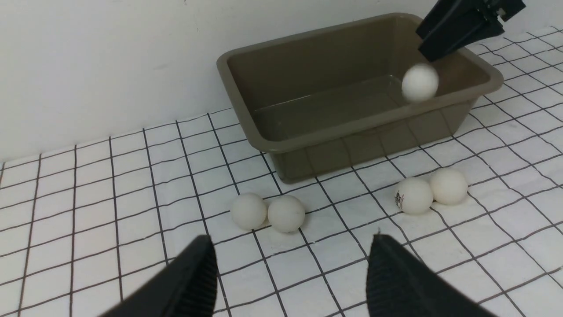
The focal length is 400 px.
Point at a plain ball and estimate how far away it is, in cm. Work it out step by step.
Location: (286, 209)
Opposite edges: (278, 197), (294, 230)
Size in pixels = sqrt((294 - 278)**2 + (230 - 197)**2) = 37 px
True size ~ 3.9 cm
Distance from the camera = focal length * true size / size in pixels = 400 * 3.9 / 37 = 42.2 cm
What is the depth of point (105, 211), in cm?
48.1
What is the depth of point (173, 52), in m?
0.533
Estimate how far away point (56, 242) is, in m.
0.451
